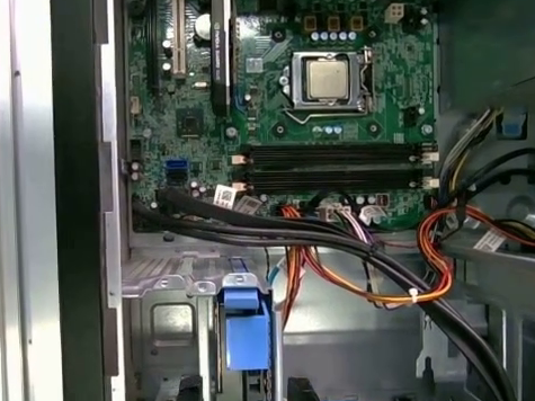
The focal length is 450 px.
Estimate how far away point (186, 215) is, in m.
0.300
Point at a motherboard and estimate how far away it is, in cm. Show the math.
Pixel: (283, 55)
Opposite edges: (130, 85), (434, 85)
Size in the image = 434 - 130 = 304 px
True size ≈ 24.3 cm
Depth = focal length · true size / size in the image = 450 · 24.3 / 304 = 36.0 cm
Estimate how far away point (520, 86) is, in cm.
27.5
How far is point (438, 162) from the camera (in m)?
0.363
